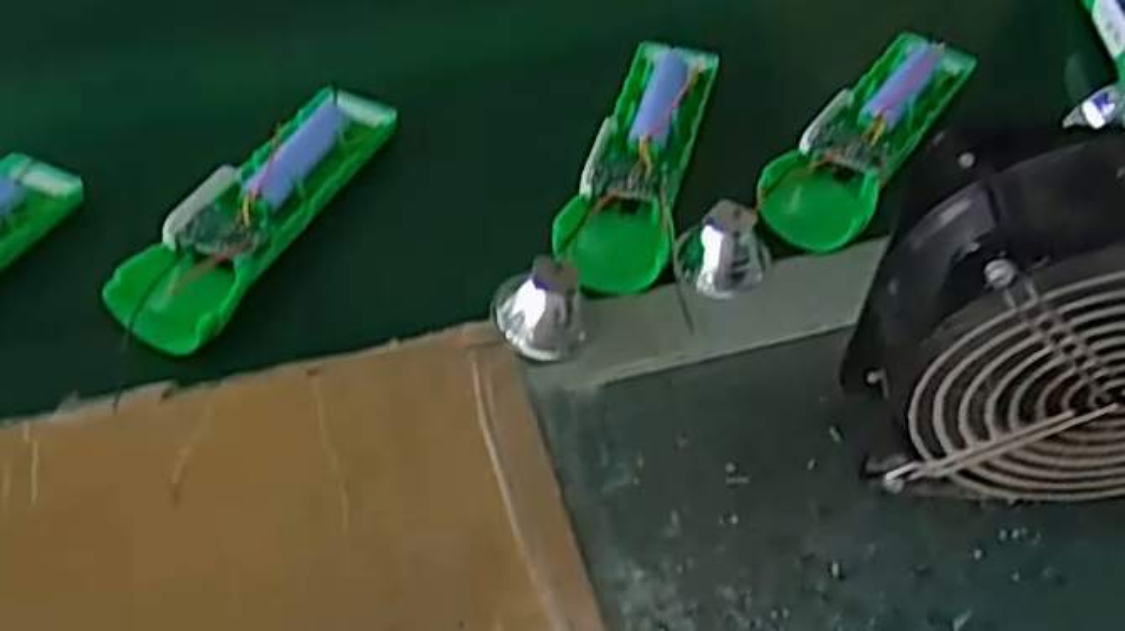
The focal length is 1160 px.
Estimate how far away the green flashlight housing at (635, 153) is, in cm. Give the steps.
Edge pixels: (662, 43), (596, 293)
True size: about 11.5 cm
Apparent size = sqrt((662 - 596)^2 + (293 - 43)^2) = 259 px
Depth = focal length * true size / apparent size = 1160 * 11.5 / 259 = 51.5 cm
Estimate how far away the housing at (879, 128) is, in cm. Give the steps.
Edge pixels: (961, 51), (778, 237)
True size: about 11.6 cm
Apparent size = sqrt((961 - 778)^2 + (237 - 51)^2) = 261 px
Depth = focal length * true size / apparent size = 1160 * 11.6 / 261 = 51.6 cm
